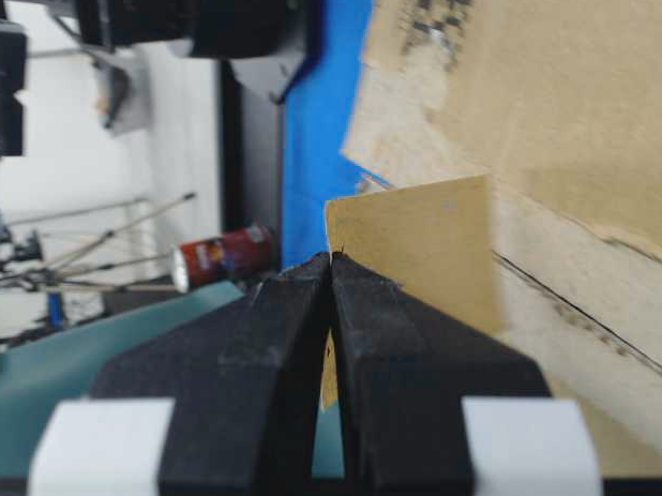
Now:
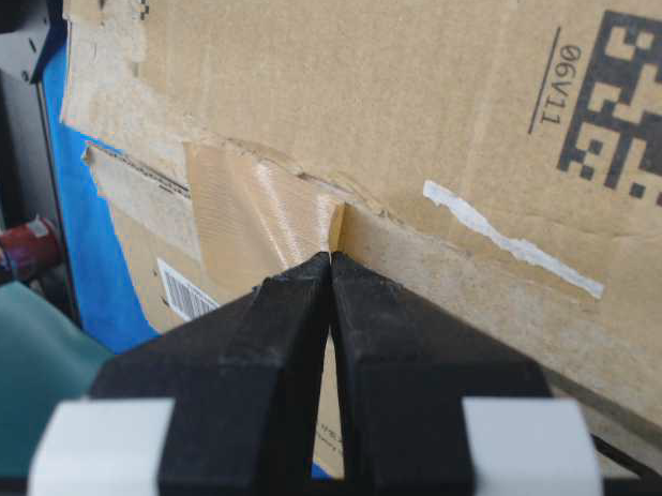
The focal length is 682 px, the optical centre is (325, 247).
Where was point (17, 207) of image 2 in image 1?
[239, 213]
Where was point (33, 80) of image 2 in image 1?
[278, 102]
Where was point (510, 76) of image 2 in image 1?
out of view
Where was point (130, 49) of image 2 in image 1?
[427, 97]
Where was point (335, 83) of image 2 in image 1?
out of view
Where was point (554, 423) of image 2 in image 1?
on the gripper
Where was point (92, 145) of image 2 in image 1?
[371, 179]
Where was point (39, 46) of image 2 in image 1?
[290, 72]
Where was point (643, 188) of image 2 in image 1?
out of view
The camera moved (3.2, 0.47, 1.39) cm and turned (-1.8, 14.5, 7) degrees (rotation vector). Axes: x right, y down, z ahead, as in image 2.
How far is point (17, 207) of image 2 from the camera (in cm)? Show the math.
In image 1: (239, 213)
Lens distortion: small
Corrected for the turn = (239, 213) rotated by (1.8, -14.5, -7) degrees = (49, 211)
Parallax in x = 49 − 17 = 32 px
Pixels from centre = 49 − 325 = -276 px
Depth = (focal length × move right − pixels from centre × move ahead) / parallax = (682 × 3.2 − (-276) × 1.39) / 32 = (2182.4 − (-383.64)) / 32 = 2566.04 / 32 = 80.2 cm
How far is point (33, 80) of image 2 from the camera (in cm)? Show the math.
In image 1: (278, 102)
Lens distortion: small
Corrected for the turn = (278, 102) rotated by (1.8, -14.5, -7) degrees = (77, 89)
Parallax in x = 77 − 33 = 44 px
Pixels from centre = 77 − 325 = -248 px
Depth = (focal length × move right − pixels from centre × move ahead) / parallax = (682 × 3.2 − (-248) × 1.39) / 44 = (2182.4 − (-344.72)) / 44 = 2527.12 / 44 = 57.4 cm
